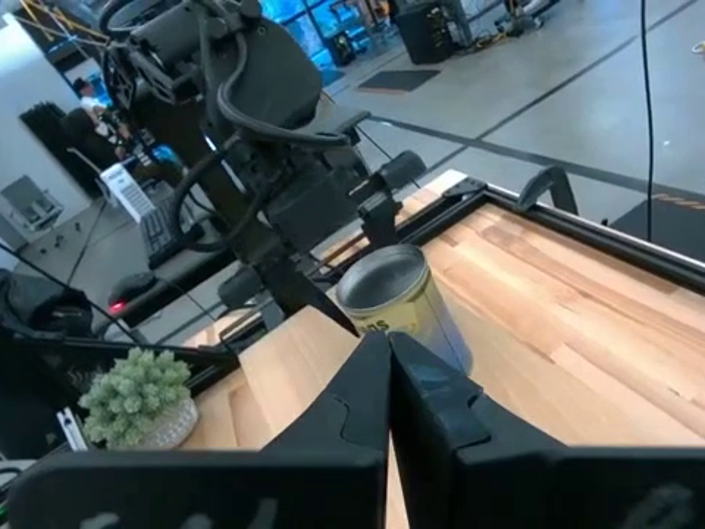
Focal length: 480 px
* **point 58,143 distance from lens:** 5.07 metres
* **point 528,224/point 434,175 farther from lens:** Point 434,175
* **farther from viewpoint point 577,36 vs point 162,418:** Point 577,36
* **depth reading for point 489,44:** 4.63 metres
